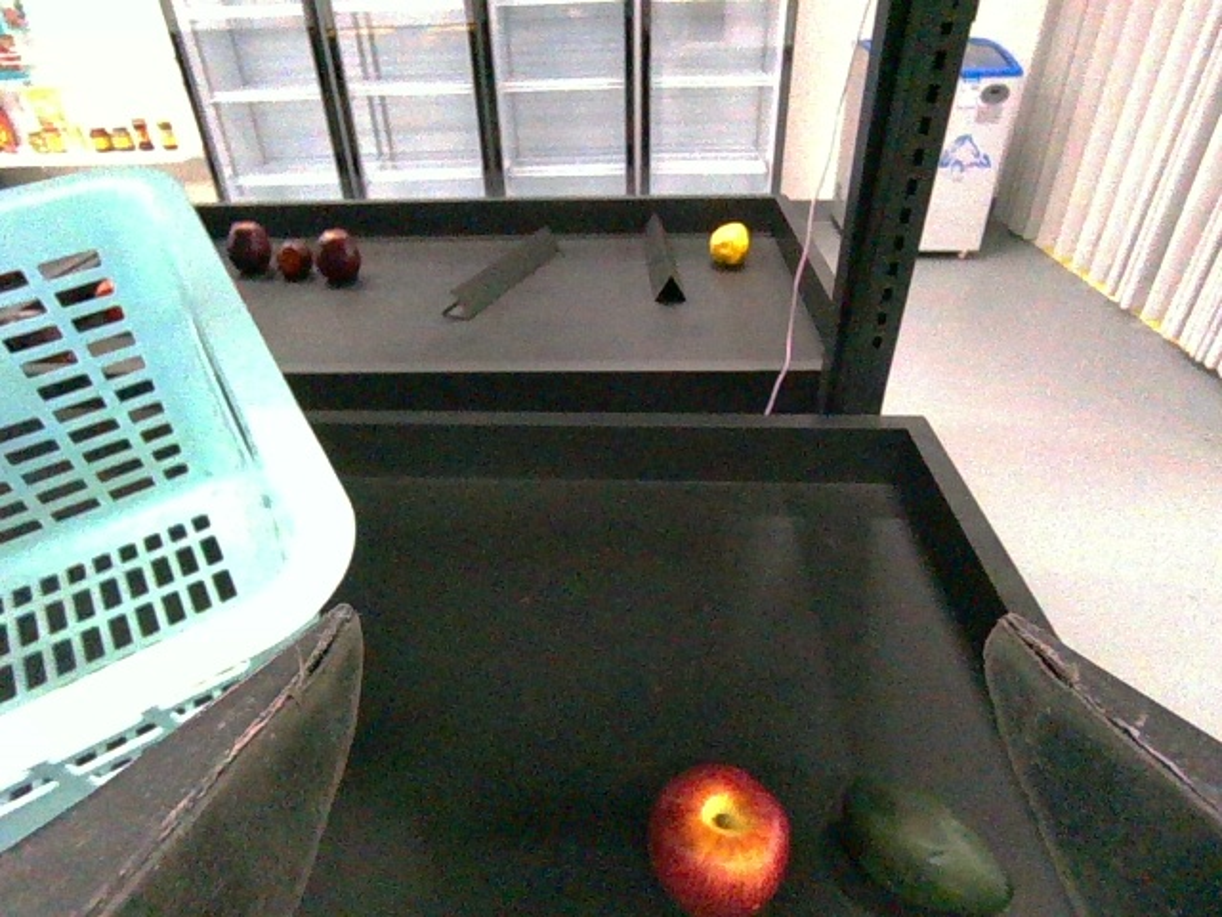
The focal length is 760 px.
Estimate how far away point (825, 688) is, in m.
0.581
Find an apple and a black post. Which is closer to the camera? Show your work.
Apple: pixel (716, 839), depth ≈ 42.4 cm
Black post: pixel (888, 191), depth ≈ 66.8 cm
Depths: 42.4 < 66.8
Closer to the camera: apple
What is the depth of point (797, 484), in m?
0.801
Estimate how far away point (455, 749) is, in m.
0.538
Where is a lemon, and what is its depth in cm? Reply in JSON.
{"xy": [728, 241], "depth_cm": 129.5}
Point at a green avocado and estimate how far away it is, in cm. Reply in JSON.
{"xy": [927, 847], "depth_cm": 43.0}
